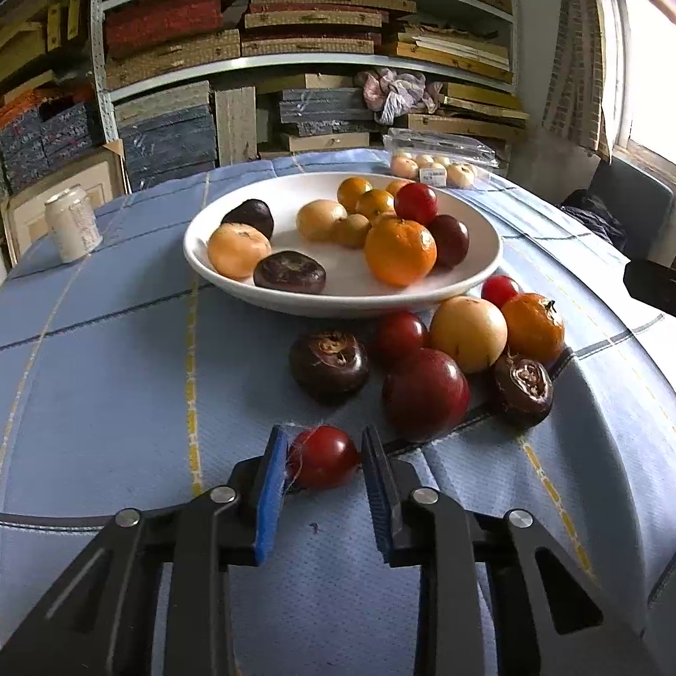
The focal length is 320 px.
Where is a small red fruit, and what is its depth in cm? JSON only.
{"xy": [414, 203], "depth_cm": 19.5}
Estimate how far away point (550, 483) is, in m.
0.12
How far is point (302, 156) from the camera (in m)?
0.52
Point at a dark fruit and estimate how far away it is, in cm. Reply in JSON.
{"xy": [284, 271], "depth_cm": 18.4}
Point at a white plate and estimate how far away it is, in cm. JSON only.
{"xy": [376, 299], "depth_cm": 15.6}
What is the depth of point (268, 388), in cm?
16.7
